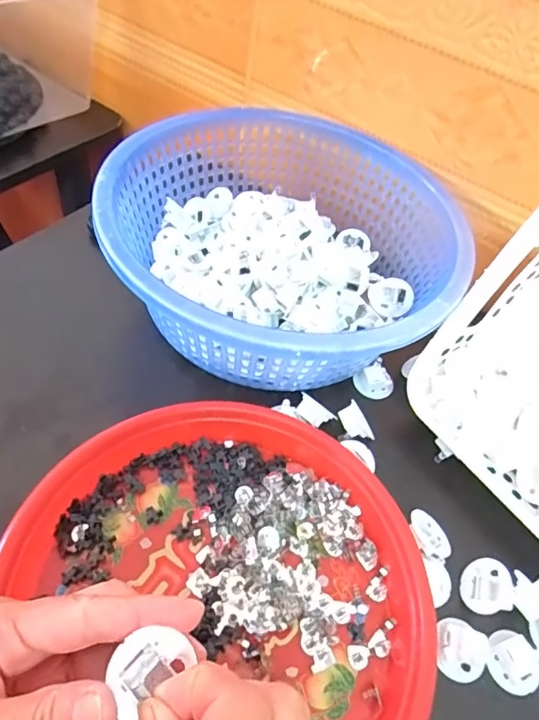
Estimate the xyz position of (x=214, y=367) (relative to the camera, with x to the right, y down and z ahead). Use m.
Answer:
(-0.041, 0.006, 0.378)

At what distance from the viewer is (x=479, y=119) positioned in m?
0.408

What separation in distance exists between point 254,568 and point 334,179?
36.4cm

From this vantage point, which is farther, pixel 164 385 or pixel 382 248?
pixel 382 248

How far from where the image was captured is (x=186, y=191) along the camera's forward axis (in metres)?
0.469

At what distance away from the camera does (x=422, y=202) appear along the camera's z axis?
0.436 meters

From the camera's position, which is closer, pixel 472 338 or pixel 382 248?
pixel 472 338

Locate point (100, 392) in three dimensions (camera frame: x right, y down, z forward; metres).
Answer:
(-0.127, 0.025, 0.380)

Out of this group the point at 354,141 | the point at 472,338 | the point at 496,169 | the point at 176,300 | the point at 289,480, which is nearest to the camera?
the point at 176,300

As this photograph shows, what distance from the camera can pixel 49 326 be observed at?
42.2 centimetres

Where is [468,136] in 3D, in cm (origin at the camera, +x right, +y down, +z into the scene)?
(16.5, -18.5, 42.0)

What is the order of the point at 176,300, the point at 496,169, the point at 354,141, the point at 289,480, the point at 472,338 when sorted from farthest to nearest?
1. the point at 354,141
2. the point at 496,169
3. the point at 472,338
4. the point at 289,480
5. the point at 176,300

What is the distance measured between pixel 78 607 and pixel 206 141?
15.41 inches

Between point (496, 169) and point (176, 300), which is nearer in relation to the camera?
point (176, 300)

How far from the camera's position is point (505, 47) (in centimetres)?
37.4

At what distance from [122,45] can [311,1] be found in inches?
9.31

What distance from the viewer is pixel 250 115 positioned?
1.520ft

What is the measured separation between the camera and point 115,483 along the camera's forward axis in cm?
33.1

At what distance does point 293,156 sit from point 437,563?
373 millimetres

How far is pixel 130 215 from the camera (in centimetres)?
40.6

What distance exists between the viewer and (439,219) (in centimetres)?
41.4

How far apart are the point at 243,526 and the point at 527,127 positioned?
1.203 ft

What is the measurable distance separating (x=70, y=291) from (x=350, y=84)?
0.311 metres
